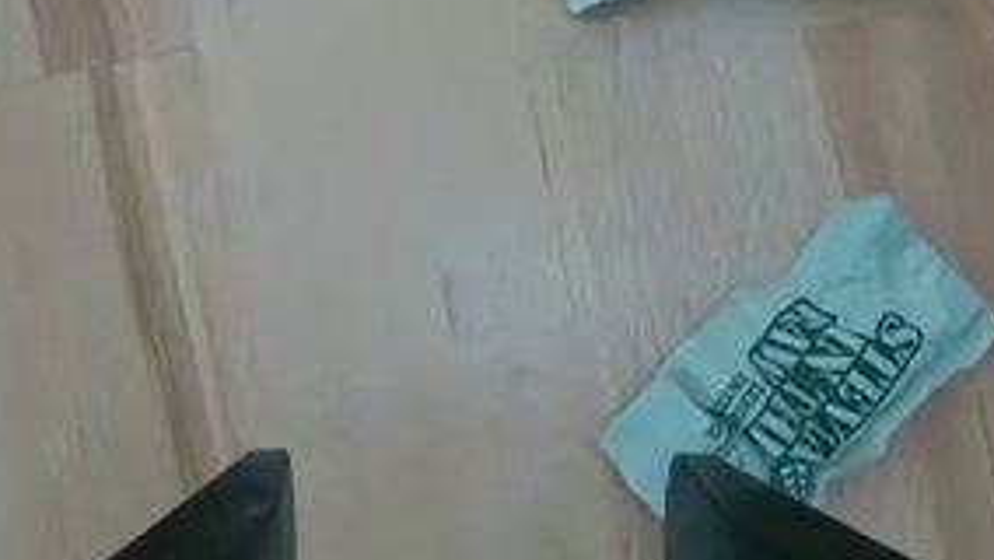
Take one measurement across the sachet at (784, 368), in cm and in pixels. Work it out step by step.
Physical size ≈ 2.8 cm
Edges: (727, 305), (867, 461)
Size in the image = sqrt((867 - 727)^2 + (461 - 305)^2) = 210 px
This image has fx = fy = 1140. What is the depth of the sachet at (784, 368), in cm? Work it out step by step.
Depth = focal length * physical size / size in the image = 1140 * 2.8 / 210 = 15.2 cm
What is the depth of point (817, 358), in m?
0.153
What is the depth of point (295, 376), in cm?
15.9
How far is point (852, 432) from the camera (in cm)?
15.2
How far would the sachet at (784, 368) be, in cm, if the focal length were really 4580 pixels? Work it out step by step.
Depth = focal length * physical size / size in the image = 4580 * 2.8 / 210 = 61.1 cm
